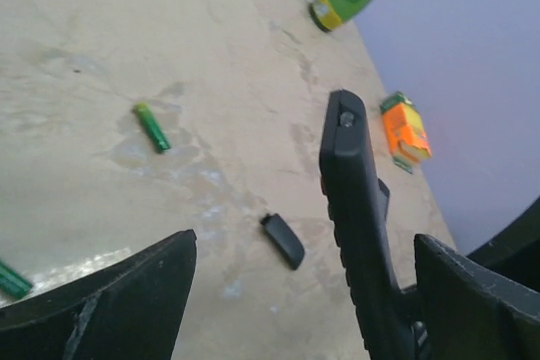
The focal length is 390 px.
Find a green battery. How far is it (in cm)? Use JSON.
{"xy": [149, 123], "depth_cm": 31.2}
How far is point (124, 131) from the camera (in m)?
0.301
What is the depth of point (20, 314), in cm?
7.1
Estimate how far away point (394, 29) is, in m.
0.836
